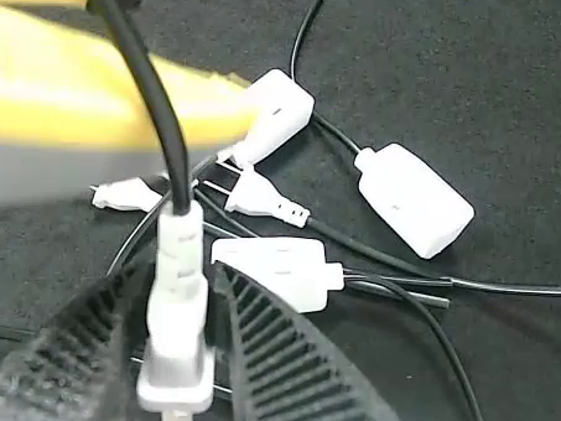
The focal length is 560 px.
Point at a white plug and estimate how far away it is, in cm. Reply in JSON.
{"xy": [406, 192], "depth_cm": 24.6}
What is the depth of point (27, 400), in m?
0.086
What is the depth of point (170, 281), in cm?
11.2
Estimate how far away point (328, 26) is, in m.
0.321
